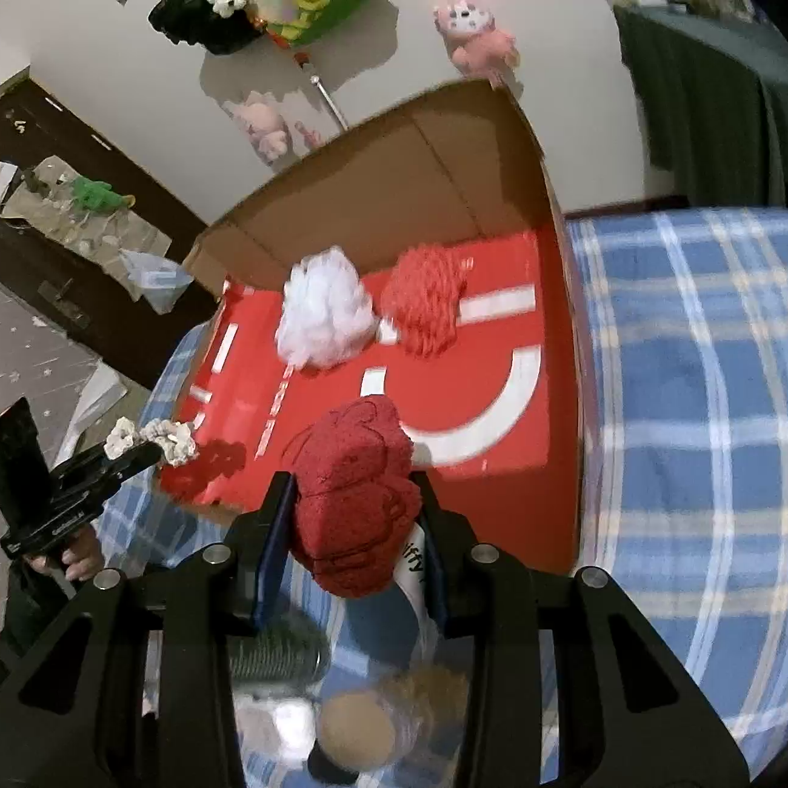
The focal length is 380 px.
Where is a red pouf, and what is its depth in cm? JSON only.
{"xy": [358, 504], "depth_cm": 9.5}
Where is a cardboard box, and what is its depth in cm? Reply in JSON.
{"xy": [449, 168], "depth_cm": 23.6}
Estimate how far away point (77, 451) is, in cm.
103.8
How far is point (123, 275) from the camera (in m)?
1.235
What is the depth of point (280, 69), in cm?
85.1
